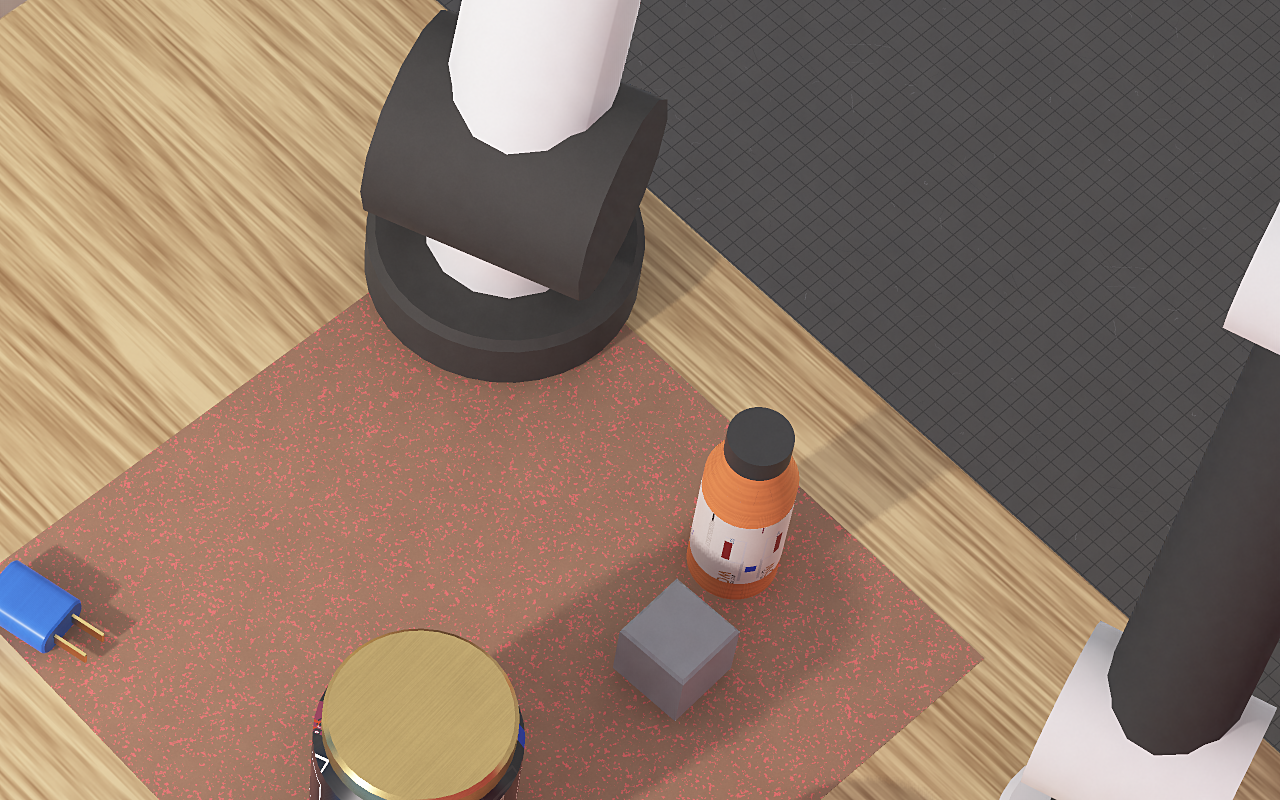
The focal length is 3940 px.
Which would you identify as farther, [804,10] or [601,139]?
[804,10]

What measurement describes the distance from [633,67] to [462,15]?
1.219 metres

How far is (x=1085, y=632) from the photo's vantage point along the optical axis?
1.814 meters

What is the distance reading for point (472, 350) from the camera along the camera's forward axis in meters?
1.828

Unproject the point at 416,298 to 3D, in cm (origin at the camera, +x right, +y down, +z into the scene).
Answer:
(-10.4, -4.7, 183.3)

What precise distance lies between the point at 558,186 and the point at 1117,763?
1.197 ft

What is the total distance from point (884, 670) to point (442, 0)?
127.9cm

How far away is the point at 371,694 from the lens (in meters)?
1.642

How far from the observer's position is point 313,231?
188.9 centimetres

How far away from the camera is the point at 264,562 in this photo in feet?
5.882

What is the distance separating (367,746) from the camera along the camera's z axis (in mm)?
1629

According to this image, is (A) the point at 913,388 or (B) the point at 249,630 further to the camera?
(A) the point at 913,388

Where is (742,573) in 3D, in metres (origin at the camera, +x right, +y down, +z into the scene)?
(0.046, 0.078, 1.784)

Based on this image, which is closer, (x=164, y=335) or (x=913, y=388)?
(x=164, y=335)

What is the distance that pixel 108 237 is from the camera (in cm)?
187.6

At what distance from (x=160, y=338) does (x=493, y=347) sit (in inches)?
6.26

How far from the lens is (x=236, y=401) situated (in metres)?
1.836
